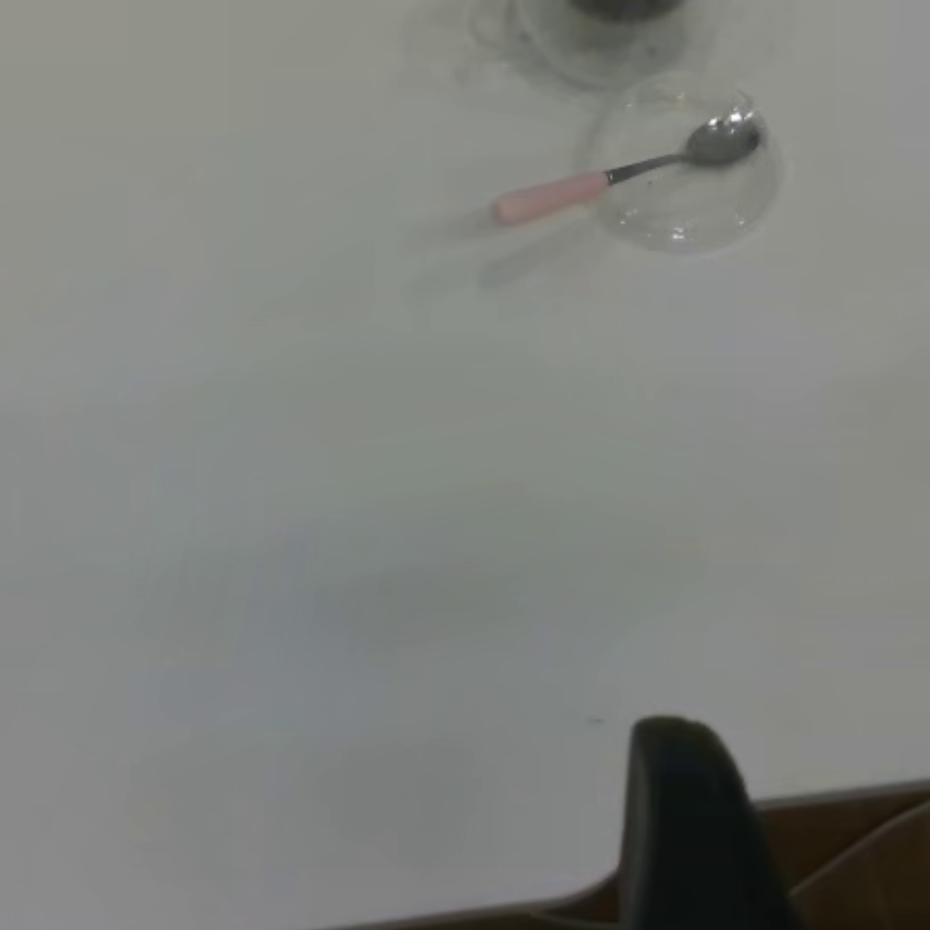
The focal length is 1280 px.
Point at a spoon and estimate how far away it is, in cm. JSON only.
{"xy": [724, 141], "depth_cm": 58.3}
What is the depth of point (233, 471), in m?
0.521
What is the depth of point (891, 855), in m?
1.259
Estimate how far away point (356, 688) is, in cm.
48.2
